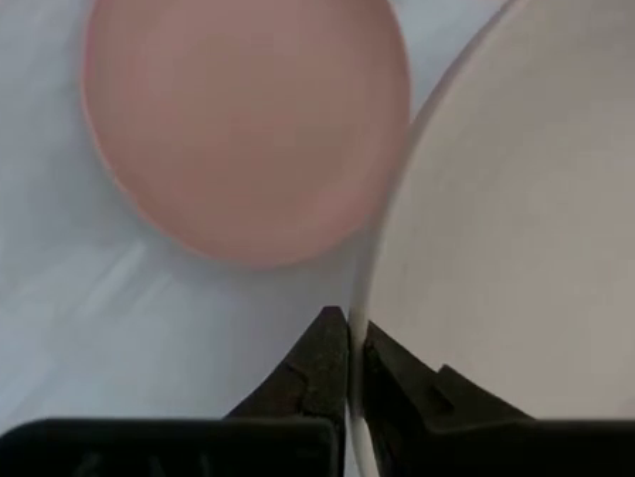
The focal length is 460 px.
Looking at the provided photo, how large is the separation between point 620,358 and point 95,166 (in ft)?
0.808

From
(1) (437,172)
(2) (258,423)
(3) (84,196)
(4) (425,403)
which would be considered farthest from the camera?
(3) (84,196)

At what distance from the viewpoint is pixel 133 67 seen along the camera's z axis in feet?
0.782

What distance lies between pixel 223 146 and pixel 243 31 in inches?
2.63

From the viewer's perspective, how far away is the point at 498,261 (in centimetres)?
13.2

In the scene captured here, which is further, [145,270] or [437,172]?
[145,270]

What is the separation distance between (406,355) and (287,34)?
0.245 metres

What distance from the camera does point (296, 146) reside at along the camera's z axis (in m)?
0.289

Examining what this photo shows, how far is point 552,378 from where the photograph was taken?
0.146 meters

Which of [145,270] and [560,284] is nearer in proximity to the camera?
[560,284]

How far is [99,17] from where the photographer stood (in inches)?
8.99

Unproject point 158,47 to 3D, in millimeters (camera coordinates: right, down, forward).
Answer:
(-86, -102, 243)

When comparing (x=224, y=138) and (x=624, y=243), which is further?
(x=224, y=138)

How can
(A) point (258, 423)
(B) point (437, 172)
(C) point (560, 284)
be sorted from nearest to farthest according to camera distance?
(A) point (258, 423)
(B) point (437, 172)
(C) point (560, 284)

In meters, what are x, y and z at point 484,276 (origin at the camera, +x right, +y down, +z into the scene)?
(0.047, 0.011, 0.131)

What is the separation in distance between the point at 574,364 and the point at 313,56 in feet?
0.729

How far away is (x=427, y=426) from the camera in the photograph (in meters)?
0.057

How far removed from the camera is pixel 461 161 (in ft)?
0.388

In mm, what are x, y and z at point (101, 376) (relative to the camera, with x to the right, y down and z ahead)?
(-122, 78, 252)

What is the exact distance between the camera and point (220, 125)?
26.4 centimetres

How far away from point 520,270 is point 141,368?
21.6 cm

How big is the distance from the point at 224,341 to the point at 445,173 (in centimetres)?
20.7

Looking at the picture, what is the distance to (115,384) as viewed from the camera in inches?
10.08
